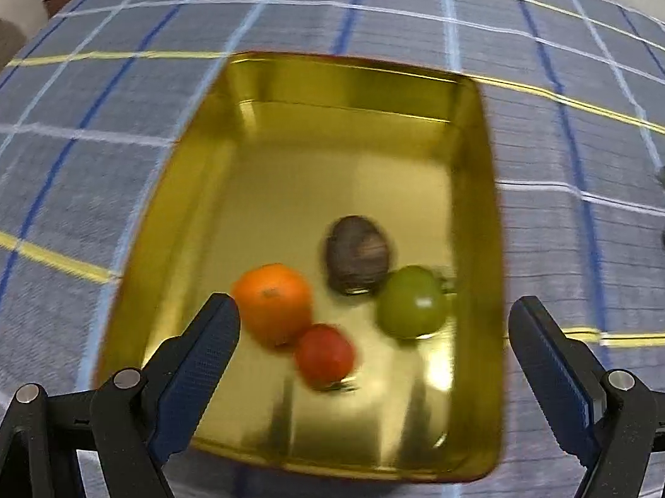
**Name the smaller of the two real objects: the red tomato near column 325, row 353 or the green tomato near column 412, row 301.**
the red tomato

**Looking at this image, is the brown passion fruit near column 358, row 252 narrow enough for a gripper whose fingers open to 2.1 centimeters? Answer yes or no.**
no

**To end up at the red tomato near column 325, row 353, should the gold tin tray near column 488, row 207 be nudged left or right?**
left

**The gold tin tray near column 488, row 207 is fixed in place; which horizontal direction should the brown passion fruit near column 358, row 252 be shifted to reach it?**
right

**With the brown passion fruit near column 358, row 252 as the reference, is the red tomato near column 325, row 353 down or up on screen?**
down

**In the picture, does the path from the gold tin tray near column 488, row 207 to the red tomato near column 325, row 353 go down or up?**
down

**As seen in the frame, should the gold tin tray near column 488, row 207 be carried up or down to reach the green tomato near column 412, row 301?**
down

